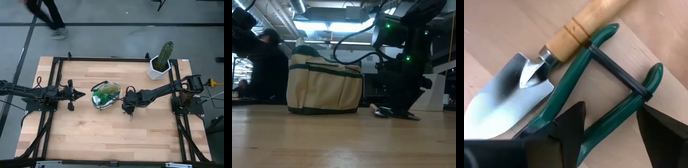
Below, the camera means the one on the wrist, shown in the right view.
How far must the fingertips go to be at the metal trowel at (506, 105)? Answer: 7.1 cm
